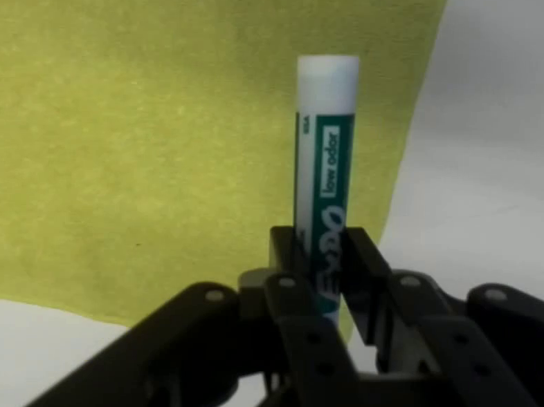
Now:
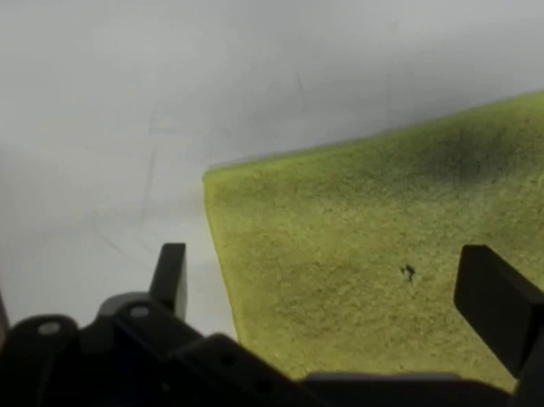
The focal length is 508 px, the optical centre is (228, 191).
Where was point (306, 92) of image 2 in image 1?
out of view
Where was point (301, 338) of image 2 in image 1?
out of view
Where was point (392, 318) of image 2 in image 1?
out of view
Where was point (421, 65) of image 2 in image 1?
out of view
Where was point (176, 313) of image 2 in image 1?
on the gripper
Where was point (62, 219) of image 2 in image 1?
out of view
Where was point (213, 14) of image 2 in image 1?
out of view
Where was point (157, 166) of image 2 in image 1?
out of view
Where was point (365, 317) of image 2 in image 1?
out of view
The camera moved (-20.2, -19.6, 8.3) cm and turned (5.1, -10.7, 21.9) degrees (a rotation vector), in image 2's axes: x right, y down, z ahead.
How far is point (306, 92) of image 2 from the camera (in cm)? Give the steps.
Match in image 1: out of view, so can't triangulate
Estimated depth ≈ 21.0 cm
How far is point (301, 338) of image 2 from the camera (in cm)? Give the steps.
Match in image 1: out of view, so can't triangulate
Estimated depth ≈ 22.3 cm
